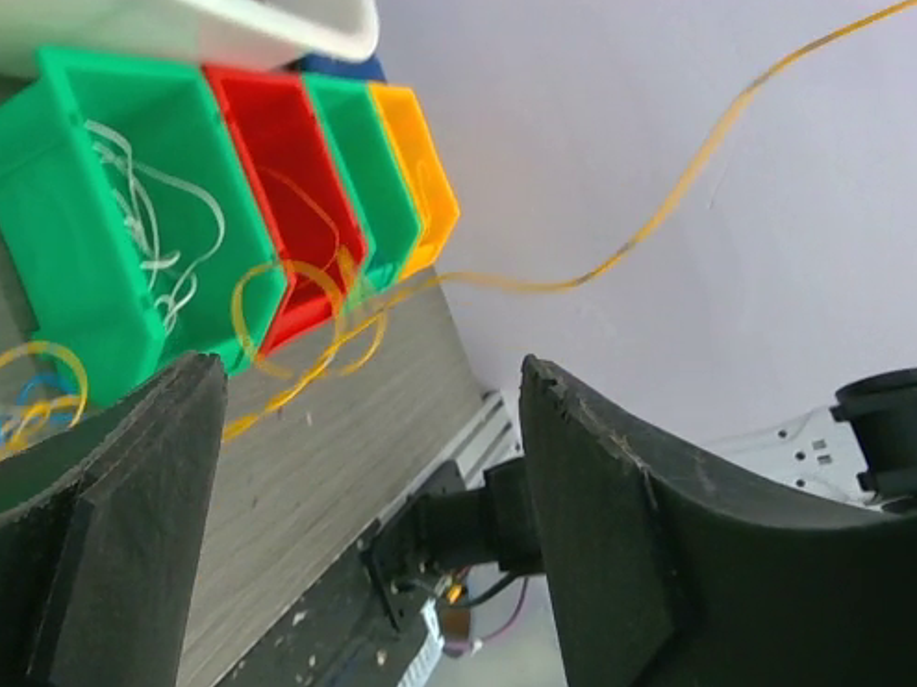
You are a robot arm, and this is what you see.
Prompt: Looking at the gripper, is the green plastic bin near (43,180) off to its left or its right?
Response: From what I can see, left.

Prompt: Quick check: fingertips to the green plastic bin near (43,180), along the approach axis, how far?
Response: 169 mm from the fingertips.

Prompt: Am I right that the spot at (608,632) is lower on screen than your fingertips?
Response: Yes.

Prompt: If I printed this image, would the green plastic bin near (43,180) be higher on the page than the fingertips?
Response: Yes.

